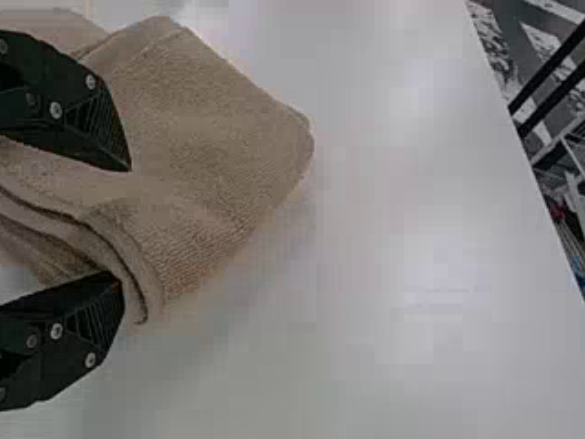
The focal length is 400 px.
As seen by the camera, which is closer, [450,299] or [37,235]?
[37,235]

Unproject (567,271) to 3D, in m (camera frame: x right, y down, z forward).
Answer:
(0.240, 0.046, 0.358)

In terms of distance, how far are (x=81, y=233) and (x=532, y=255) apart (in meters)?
0.356

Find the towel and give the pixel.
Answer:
[216, 145]

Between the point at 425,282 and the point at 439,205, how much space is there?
9.1cm

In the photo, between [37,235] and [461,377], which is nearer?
[37,235]

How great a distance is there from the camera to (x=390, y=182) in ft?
1.158

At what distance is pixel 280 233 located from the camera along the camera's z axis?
277 mm

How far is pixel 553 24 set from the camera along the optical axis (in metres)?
4.182

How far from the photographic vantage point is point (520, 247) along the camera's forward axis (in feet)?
1.168

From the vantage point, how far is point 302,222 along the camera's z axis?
0.290m

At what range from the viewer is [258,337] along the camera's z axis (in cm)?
22.5

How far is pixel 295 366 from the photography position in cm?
22.2

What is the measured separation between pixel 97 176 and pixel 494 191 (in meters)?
0.357

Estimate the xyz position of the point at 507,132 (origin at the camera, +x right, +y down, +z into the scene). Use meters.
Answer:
(0.255, -0.104, 0.485)

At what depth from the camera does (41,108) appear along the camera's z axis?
5.21 inches

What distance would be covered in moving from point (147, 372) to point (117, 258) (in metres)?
0.059

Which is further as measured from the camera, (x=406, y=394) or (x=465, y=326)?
(x=465, y=326)
